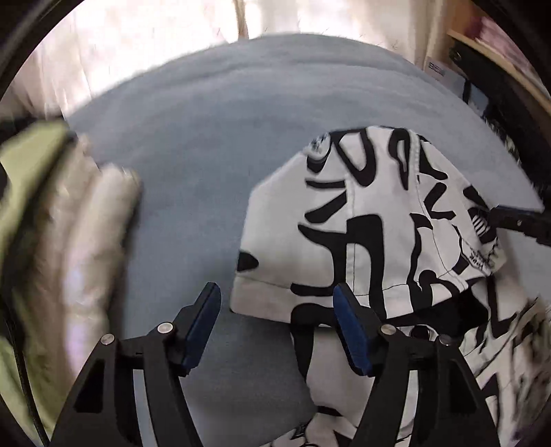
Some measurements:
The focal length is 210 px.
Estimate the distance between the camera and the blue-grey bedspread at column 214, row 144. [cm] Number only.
21.7
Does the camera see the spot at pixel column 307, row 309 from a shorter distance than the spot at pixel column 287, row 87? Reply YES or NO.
YES
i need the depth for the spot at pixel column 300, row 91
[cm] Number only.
28.0
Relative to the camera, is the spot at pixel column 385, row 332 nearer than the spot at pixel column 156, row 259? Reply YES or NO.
YES
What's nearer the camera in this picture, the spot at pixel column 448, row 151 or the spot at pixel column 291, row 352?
spot at pixel column 291, row 352
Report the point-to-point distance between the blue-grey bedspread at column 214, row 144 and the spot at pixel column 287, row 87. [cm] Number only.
17.9
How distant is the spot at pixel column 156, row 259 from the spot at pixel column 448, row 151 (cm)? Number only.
42.0
